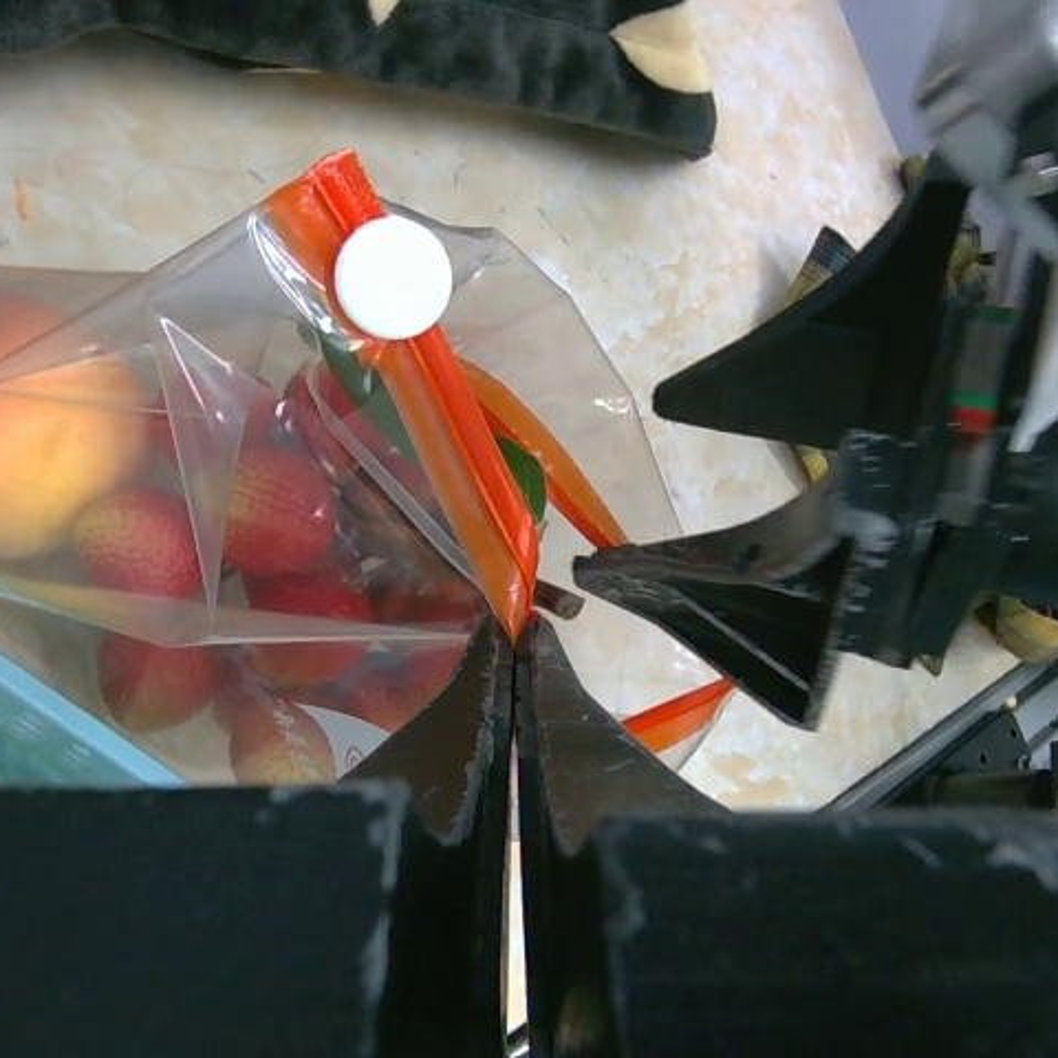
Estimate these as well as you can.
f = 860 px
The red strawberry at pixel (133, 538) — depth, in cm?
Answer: 23.8 cm
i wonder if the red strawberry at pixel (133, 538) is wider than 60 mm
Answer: no
